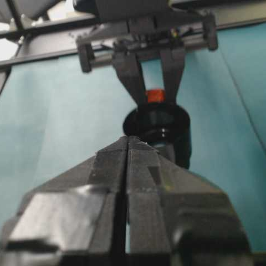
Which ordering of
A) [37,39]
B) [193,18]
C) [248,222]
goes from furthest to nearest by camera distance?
[37,39], [248,222], [193,18]

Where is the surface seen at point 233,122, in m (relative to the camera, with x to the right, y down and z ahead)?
(0.158, -0.017, 0.541)

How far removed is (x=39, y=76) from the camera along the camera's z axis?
771 millimetres

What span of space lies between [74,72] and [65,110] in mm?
140

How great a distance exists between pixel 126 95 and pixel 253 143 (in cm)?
25.7

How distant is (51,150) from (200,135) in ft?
0.786

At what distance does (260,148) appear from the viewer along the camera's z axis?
48.6cm

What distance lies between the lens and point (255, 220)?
39.8cm

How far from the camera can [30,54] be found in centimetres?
86.5

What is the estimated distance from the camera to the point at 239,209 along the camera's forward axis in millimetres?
416

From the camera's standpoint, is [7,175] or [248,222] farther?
[7,175]

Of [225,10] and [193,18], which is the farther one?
[225,10]

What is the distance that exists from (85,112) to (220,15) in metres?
0.448

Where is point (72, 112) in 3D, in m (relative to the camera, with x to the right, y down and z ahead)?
(-0.109, -0.037, 0.637)

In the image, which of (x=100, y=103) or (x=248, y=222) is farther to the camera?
(x=100, y=103)

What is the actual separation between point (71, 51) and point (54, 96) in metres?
0.181

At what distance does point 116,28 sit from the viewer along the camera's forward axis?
347 mm

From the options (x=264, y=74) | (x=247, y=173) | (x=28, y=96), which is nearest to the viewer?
(x=247, y=173)

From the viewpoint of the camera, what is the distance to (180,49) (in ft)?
1.153

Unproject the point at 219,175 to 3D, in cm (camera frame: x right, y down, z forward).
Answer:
(11.7, 5.7, 46.2)

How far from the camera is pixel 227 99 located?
58.7 centimetres

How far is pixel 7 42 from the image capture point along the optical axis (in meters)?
1.003

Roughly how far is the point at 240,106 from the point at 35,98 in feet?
1.299
